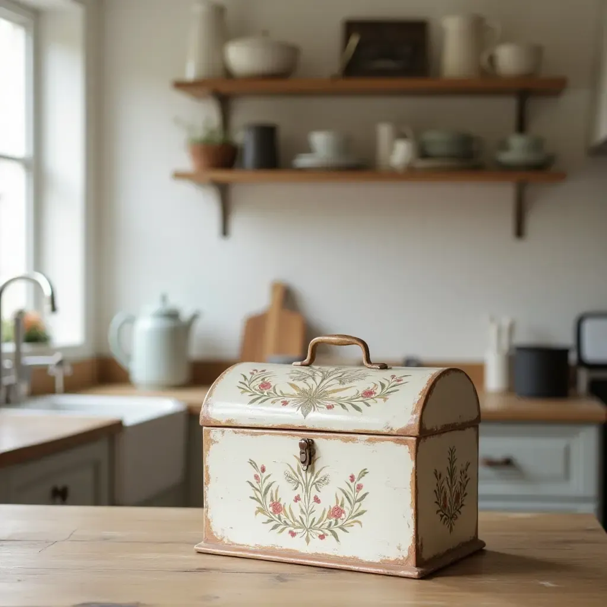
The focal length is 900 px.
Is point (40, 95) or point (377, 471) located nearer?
point (377, 471)

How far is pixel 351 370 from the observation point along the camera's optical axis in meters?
1.07

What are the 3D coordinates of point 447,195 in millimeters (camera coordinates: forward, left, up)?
(3352, -536, 401)

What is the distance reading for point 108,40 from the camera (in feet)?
11.4

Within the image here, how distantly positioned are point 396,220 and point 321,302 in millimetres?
417

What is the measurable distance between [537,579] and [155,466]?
1.88 m

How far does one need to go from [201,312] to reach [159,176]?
0.55m

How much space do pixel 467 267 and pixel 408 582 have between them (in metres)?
2.49

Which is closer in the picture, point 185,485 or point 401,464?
point 401,464

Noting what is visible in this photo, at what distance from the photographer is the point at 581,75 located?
329 cm

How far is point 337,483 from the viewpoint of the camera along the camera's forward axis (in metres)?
1.01

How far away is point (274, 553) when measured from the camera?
3.37ft

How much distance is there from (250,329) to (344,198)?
61 cm

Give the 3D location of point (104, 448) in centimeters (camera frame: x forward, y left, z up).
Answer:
(239, 53, -39)

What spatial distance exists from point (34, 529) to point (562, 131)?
2.67 m

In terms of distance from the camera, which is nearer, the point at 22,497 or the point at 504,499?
the point at 22,497

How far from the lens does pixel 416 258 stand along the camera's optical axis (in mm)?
3357

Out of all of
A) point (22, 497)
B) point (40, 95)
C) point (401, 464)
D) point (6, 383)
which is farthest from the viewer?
point (40, 95)

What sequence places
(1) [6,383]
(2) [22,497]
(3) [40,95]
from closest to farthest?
(2) [22,497], (1) [6,383], (3) [40,95]

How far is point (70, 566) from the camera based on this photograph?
1010 millimetres

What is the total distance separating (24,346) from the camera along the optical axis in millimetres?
3039

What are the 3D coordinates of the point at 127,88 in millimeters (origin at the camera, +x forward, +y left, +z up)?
(3496, 684, 838)

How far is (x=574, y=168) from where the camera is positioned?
3309mm
